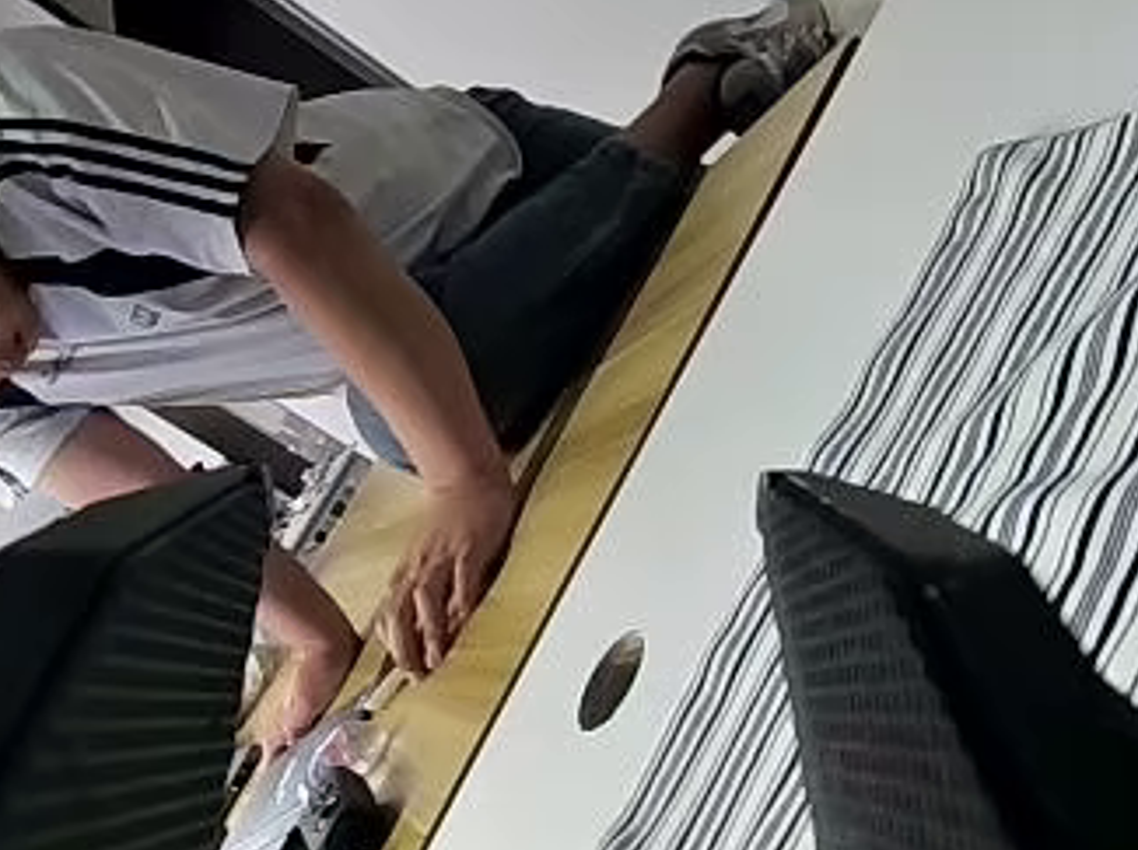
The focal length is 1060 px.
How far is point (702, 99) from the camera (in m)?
0.991
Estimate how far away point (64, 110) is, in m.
0.861
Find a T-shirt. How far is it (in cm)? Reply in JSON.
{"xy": [96, 152], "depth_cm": 86.3}
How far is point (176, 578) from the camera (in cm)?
8.0
